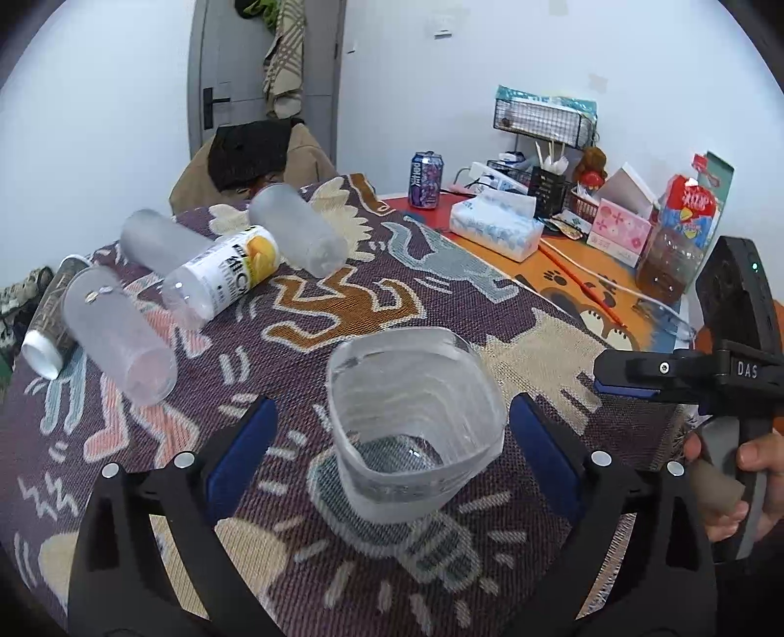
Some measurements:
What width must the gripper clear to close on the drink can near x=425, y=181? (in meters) approximately 0.066 m
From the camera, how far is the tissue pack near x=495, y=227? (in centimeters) approximately 43.6 cm
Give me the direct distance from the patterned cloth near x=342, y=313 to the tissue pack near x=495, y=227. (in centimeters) approximately 28.4 cm
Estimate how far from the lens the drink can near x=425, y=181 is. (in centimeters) approximately 54.9 cm
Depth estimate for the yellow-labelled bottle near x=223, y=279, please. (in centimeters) approximately 25.5 cm
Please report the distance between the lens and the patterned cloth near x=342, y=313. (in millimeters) approximately 299 mm
